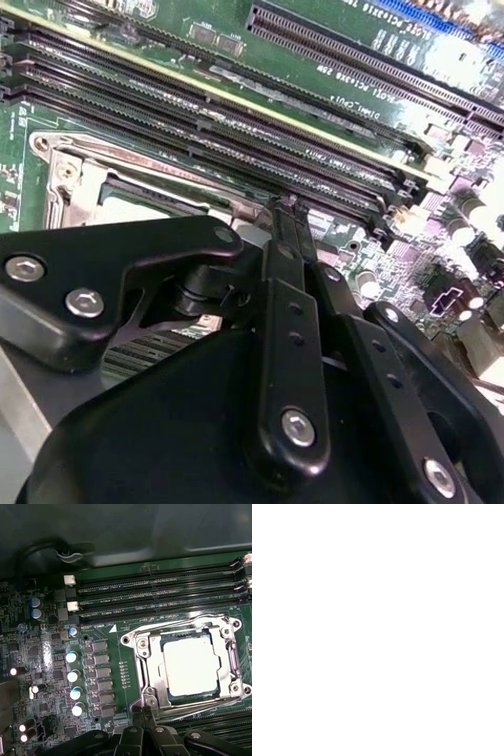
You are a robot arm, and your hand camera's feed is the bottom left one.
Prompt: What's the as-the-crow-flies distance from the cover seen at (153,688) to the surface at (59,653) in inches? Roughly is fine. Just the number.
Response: 3

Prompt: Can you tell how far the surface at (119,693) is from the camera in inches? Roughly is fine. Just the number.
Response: 7

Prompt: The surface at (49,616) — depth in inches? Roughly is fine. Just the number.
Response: 7

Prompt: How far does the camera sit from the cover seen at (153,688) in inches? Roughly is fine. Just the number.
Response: 7

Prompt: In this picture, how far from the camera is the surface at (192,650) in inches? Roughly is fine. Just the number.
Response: 6

